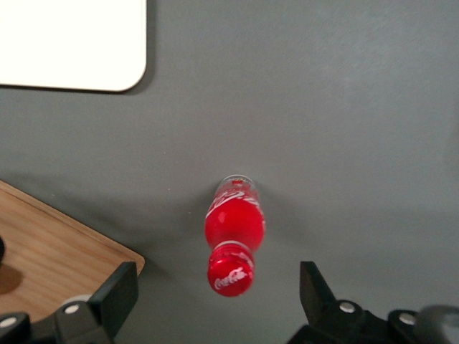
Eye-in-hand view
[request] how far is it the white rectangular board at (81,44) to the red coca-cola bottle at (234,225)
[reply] 273 mm
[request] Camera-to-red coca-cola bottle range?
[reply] 216 mm
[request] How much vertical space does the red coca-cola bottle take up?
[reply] 182 mm
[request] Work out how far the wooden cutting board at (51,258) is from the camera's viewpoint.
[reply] 293 mm
